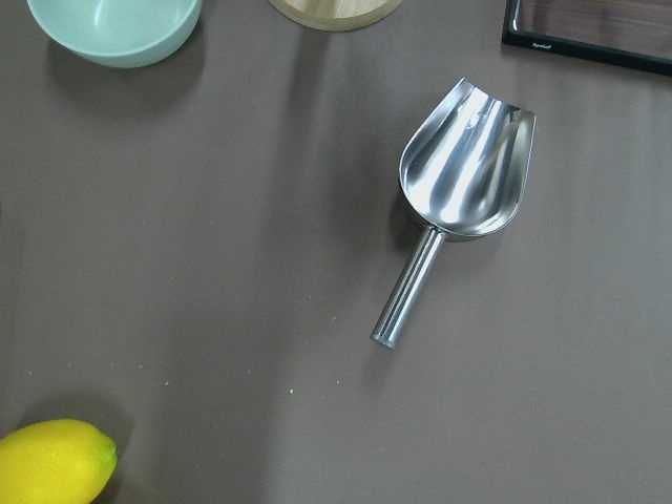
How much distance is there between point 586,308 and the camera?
1.297 feet

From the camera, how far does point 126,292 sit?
1.273ft

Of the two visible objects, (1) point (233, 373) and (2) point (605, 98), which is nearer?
(1) point (233, 373)

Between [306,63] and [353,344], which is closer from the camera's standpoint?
[353,344]

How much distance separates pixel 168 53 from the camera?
39.5cm

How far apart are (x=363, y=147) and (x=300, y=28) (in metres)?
0.12

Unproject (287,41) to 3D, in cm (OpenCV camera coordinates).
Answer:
(-4.4, -18.3, 42.4)

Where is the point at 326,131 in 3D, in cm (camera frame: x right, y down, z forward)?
(-1.0, -10.1, 41.3)

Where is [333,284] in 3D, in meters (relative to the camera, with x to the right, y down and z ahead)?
(-0.003, 0.027, 0.393)

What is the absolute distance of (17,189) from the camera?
39.8cm

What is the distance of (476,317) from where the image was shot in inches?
15.44

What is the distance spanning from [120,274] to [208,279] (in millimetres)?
71

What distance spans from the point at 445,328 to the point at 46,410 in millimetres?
317

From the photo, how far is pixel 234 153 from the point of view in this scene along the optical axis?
0.41m

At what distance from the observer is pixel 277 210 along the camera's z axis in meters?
0.40

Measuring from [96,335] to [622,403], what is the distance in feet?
1.38

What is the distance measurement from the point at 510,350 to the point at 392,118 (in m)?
0.22

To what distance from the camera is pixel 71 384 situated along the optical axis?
0.38m

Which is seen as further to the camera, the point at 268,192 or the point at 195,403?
the point at 268,192

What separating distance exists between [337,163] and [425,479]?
26.1 cm

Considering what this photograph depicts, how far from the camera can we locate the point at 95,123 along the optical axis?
0.41m
